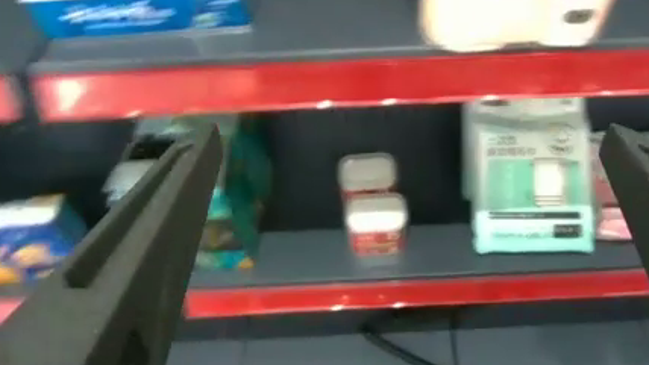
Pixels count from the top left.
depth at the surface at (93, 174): 86 centimetres.
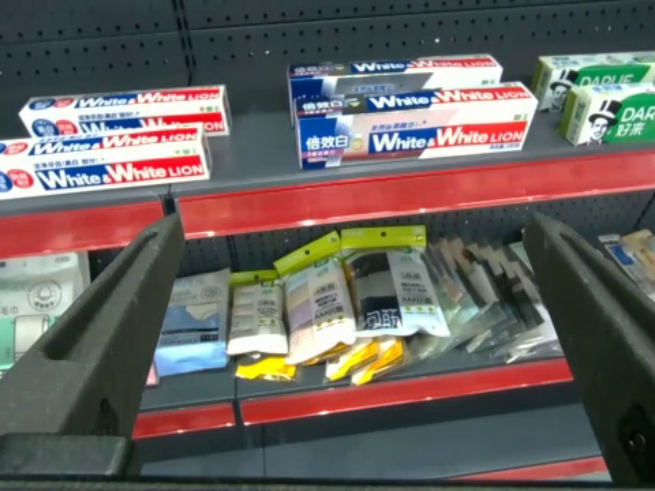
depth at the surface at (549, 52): 68 centimetres.
